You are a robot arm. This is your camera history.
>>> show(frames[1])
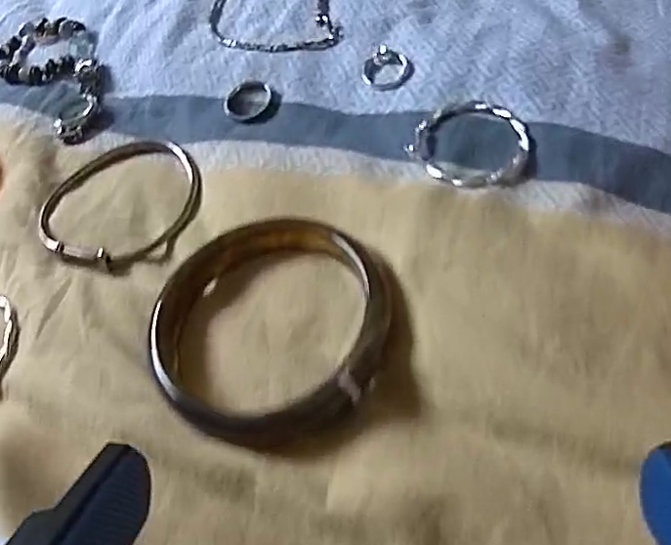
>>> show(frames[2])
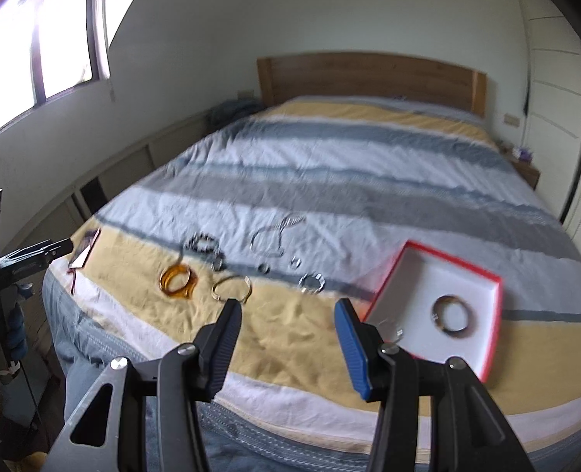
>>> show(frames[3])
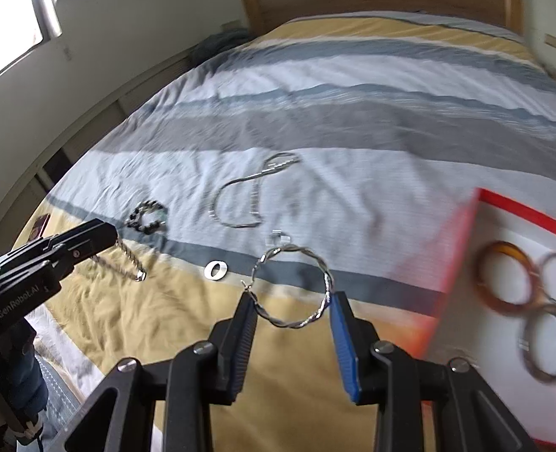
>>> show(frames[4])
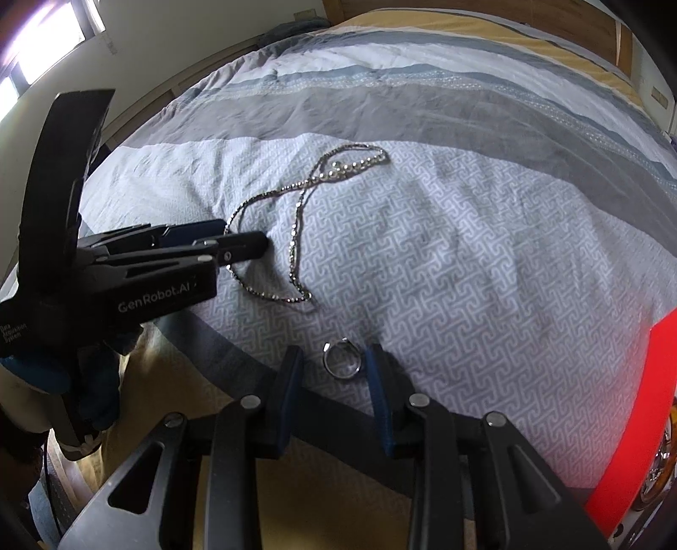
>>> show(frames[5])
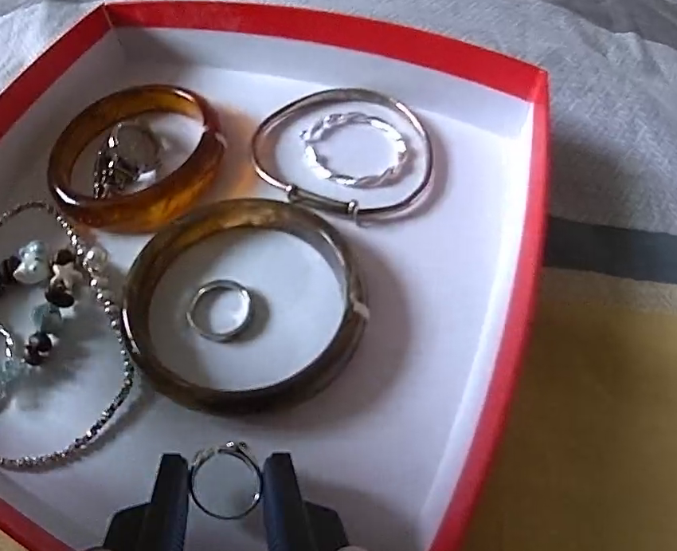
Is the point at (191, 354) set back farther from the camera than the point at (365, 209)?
no

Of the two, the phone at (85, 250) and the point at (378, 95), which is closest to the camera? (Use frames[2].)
the phone at (85, 250)

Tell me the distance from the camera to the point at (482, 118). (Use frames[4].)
about 171 mm

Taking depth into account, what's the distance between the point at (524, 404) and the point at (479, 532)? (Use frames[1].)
about 35 mm

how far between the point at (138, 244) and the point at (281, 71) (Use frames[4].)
about 515 mm

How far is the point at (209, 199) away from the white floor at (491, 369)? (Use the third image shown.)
about 361 mm

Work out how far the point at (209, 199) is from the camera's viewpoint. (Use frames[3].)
about 335 mm

